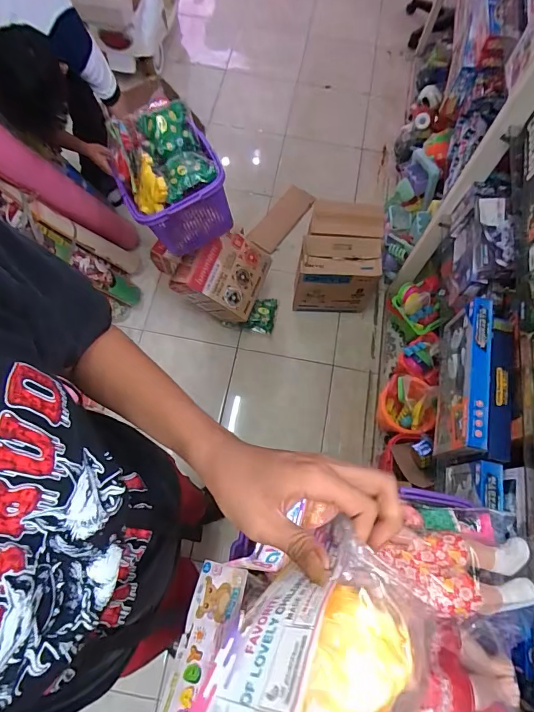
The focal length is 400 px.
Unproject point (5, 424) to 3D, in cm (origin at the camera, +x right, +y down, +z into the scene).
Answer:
(-18.1, 4.7, 27.9)

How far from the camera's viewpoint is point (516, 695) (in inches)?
20.71

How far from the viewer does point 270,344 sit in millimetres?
1634

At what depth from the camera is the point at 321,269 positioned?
4.727ft

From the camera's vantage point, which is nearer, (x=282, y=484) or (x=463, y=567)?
(x=282, y=484)

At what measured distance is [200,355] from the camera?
163.8 cm

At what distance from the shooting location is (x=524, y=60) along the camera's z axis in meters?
0.878

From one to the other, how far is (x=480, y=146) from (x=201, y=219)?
2.523 ft

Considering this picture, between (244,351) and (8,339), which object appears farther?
(244,351)

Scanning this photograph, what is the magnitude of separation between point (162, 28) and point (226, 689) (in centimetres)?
269.2

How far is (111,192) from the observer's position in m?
1.794

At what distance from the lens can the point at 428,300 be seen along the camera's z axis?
1.414 m

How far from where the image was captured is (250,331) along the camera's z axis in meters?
1.632

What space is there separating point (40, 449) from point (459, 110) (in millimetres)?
1536

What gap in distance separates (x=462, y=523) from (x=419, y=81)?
73.00 inches

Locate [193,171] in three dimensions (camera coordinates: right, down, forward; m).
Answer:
(-0.205, -0.514, 1.126)

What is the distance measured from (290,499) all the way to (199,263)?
3.843 feet

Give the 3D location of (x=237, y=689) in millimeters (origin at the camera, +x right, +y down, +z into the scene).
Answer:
(-16, 181, 220)

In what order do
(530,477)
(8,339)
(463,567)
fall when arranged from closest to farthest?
(8,339) → (463,567) → (530,477)

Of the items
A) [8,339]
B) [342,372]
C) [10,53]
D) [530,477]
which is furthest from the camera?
[342,372]

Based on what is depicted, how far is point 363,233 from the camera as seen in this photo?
1.488m

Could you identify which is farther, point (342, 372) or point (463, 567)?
point (342, 372)

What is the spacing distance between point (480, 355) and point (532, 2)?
36.57 inches
